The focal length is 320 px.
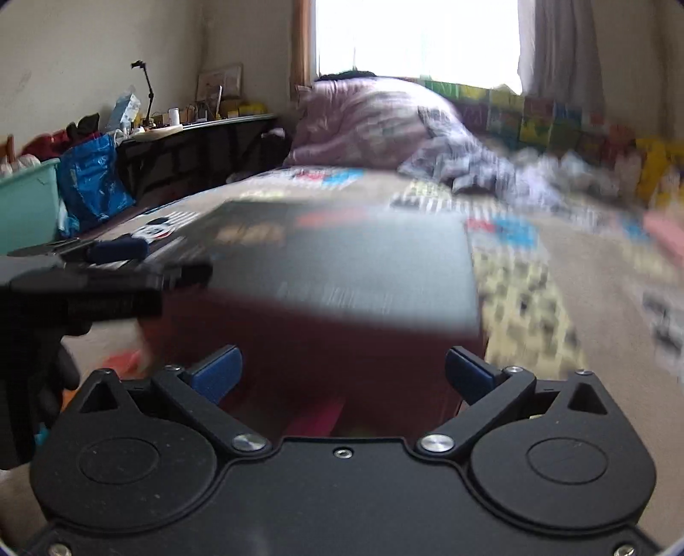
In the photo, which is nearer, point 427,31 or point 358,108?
point 358,108

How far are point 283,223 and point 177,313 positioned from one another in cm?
13.2

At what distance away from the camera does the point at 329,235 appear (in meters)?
0.265

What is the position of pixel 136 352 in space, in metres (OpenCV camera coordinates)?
(-0.214, 0.078, 0.270)

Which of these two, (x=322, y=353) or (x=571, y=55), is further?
(x=571, y=55)

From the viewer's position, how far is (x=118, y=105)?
1.177 metres

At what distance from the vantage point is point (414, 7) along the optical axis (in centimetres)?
122.3

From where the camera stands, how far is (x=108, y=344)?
0.282 metres

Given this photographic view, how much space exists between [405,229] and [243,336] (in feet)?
0.551

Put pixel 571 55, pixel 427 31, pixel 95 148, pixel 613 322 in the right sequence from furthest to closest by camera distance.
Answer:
pixel 427 31 → pixel 571 55 → pixel 95 148 → pixel 613 322

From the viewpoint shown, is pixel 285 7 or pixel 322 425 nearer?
pixel 322 425

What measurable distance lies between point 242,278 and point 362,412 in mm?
118

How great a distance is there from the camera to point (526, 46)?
3.487ft

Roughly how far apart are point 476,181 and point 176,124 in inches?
48.89

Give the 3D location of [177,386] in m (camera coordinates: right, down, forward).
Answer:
(-0.045, 0.030, 0.074)

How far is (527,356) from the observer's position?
0.936 ft

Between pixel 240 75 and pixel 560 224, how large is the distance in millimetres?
1971

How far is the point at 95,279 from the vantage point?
0.392ft

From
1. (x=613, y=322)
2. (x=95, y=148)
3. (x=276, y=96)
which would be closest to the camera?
(x=613, y=322)

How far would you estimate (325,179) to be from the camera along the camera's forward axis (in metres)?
0.949

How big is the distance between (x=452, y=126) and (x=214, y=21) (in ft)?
5.979

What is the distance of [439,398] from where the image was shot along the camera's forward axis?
0.574 ft

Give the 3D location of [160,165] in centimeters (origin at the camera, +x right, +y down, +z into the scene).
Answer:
(-115.0, -69.7, 167.5)
